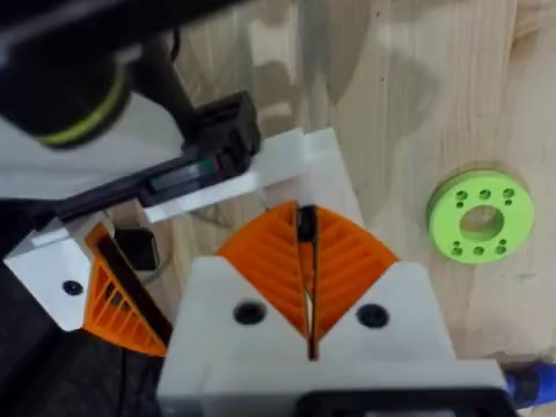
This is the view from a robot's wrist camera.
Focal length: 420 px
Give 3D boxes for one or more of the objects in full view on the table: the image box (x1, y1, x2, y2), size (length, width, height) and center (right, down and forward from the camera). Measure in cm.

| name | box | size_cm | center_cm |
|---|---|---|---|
| green plastic ring | [426, 170, 534, 264] | [8.7, 8.6, 2.1] | [17.5, 0.5, 36.5] |

